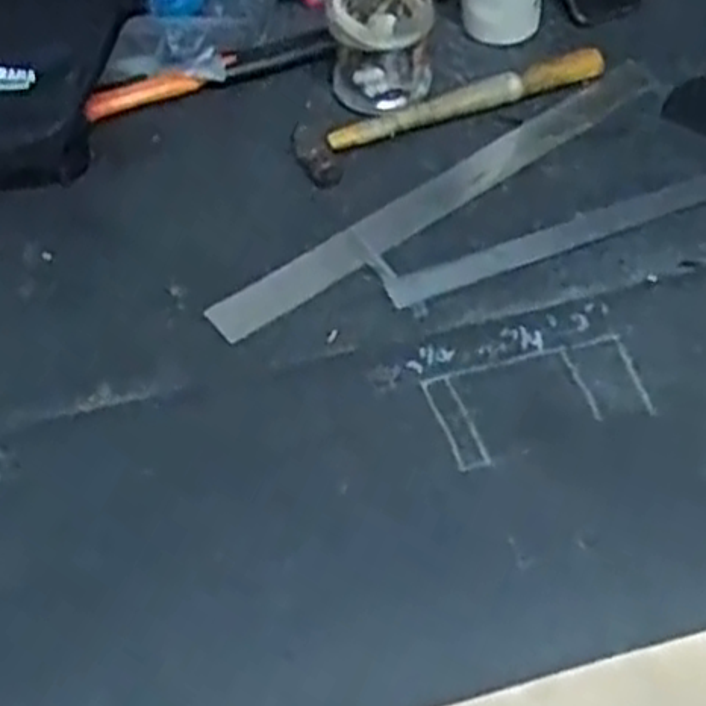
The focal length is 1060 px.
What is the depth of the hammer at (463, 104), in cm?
97.6
